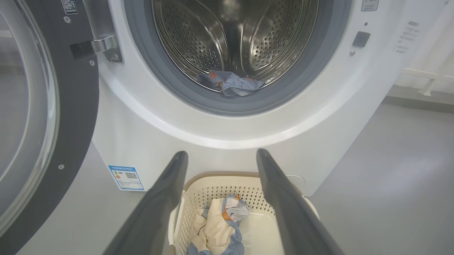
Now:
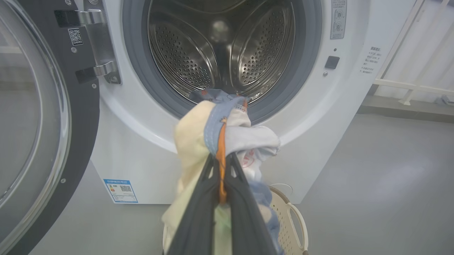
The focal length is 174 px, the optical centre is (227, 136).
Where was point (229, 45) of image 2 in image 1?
[240, 24]
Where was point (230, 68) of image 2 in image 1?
[240, 51]
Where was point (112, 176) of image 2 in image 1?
[117, 162]
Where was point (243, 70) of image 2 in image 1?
[255, 53]
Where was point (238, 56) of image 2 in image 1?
[250, 37]
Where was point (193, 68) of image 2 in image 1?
[202, 50]
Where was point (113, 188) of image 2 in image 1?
[118, 175]
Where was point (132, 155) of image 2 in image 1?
[136, 141]
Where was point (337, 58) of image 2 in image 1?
[368, 34]
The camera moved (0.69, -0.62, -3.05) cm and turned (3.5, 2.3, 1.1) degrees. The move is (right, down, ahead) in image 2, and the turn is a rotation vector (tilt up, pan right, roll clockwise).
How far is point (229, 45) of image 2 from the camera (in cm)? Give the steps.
Same point in image 1: (240, 24)
Lens distortion: small
Without the rotation = (240, 24) rotated by (-3.5, -2.3, -1.1) degrees = (231, 39)
Disparity in y = 39 - 45 = -6 px, too small to triangulate
Depth: about 59.8 cm
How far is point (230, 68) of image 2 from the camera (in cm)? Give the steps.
Same point in image 1: (240, 51)
Lens distortion: small
Without the rotation = (240, 51) rotated by (-3.5, -2.3, -1.1) degrees = (231, 64)
Disparity in y = 64 - 68 = -4 px, too small to triangulate
Depth: about 64.3 cm
